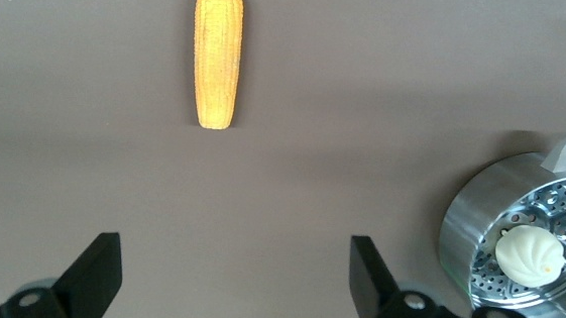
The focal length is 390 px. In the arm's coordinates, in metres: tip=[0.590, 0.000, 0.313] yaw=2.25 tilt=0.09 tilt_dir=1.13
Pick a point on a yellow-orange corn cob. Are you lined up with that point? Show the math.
Yellow-orange corn cob: pixel (218, 7)
Where the gripper would land: (243, 101)
Error right in the picture ~ -0.022 m
Error up in the picture ~ 0.108 m
Picture right, in the arm's axes = (cos(yaw), sin(yaw)) = (cos(2.25), sin(2.25)) = (-0.628, 0.778)
Picture up, in the arm's axes = (-sin(yaw), cos(yaw)) = (-0.778, -0.628)
Move = error right * picture right + error up * picture up = -0.022 * (-0.628, 0.778) + 0.108 * (-0.778, -0.628) = (-0.070, -0.085) m
Target = tip + move = (0.590, 0.000) + (-0.070, -0.085) = (0.520, -0.085) m
Distance to move = sqrt((-0.070)**2 + (-0.085)**2) = 0.110 m
Lined up (within 0.02 m)? 0.110 >= 0.02, so no
